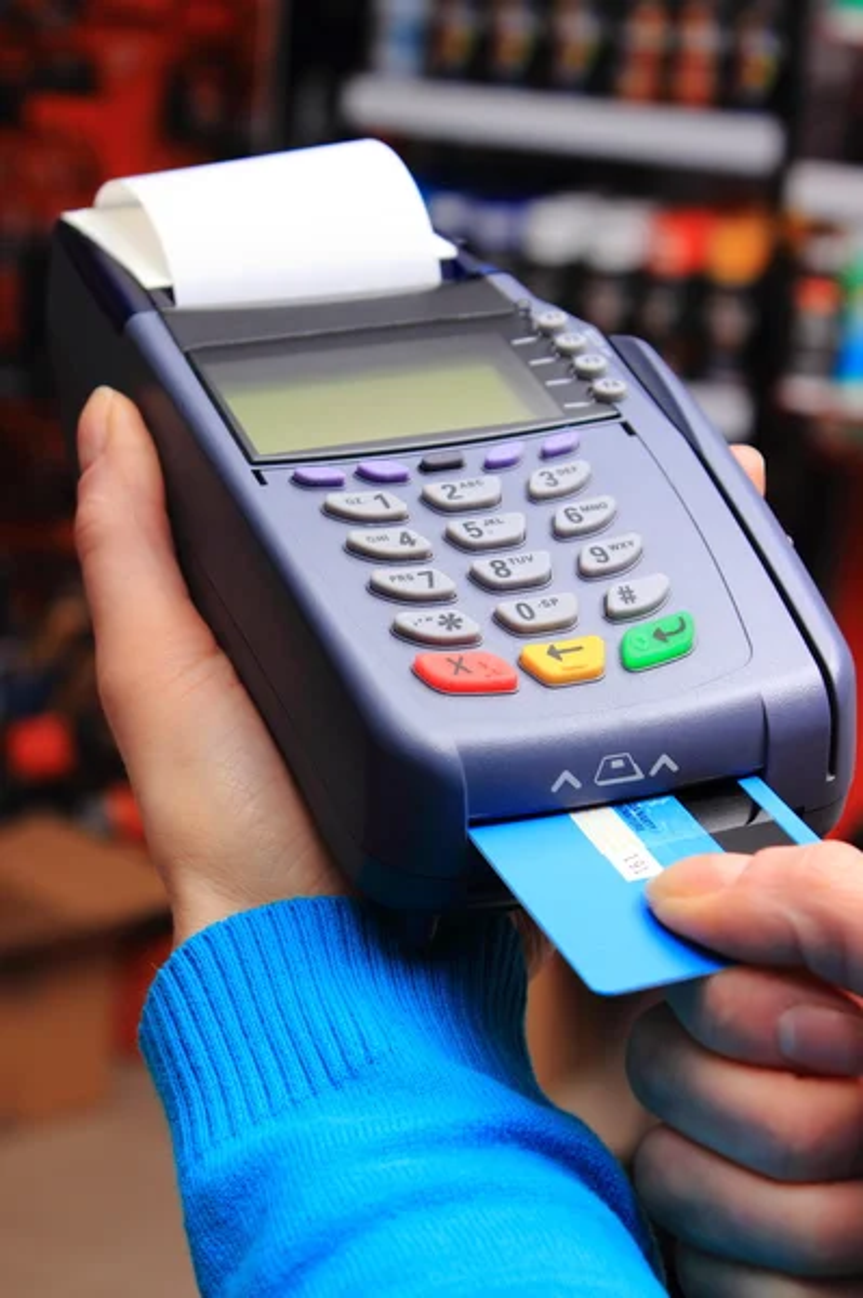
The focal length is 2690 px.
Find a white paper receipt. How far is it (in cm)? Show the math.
Location: (273, 228)
Opposite edges: (65, 219), (450, 245)
Span in the image = sqrt((450 - 65)^2 + (245 - 219)^2) = 386 px
True span ≈ 8.9 cm
Distance = focal length * true span / span in the image = 2690 * 8.9 / 386 = 62.0 cm
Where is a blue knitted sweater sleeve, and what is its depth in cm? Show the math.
Location: (375, 1121)
Opposite edges: (154, 987), (660, 1290)
Span in the image = sqrt((660 - 154)^2 + (1290 - 987)^2) = 590 px
True span ≈ 11.1 cm
Distance = focal length * true span / span in the image = 2690 * 11.1 / 590 = 50.6 cm
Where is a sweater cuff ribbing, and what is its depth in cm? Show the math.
Location: (323, 1011)
Opposite edges: (141, 1041), (522, 976)
Span in the image = sqrt((522 - 141)^2 + (1041 - 976)^2) = 387 px
True span ≈ 7.6 cm
Distance = focal length * true span / span in the image = 2690 * 7.6 / 387 = 52.8 cm
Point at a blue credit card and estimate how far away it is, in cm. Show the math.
Location: (619, 875)
Opposite edges: (524, 905), (810, 831)
Span in the image = sqrt((810 - 524)^2 + (905 - 831)^2) = 295 px
True span ≈ 5.5 cm
Distance = focal length * true span / span in the image = 2690 * 5.5 / 295 = 50.2 cm
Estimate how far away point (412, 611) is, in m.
0.533
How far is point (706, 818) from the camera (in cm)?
52.3
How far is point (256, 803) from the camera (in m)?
0.565
